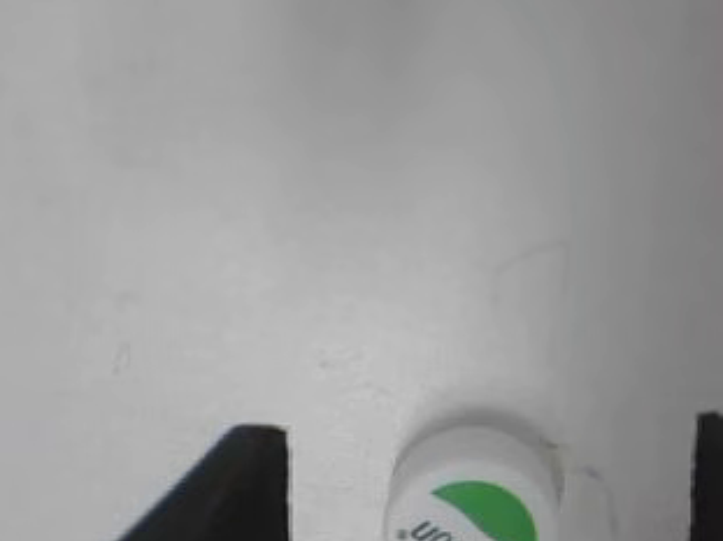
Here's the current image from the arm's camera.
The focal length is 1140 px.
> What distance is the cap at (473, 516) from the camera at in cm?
19.9
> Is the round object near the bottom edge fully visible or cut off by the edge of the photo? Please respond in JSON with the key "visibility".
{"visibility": "cut off"}
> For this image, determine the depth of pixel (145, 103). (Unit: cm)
20.1
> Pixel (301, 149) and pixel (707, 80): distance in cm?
7.1
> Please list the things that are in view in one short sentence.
A round white cap with a green design and dark lettering, a pale surface, and two dark gripper fingers are in view.
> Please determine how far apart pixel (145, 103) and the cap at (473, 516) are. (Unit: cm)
9.1
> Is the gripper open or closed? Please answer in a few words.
The gripper is open.
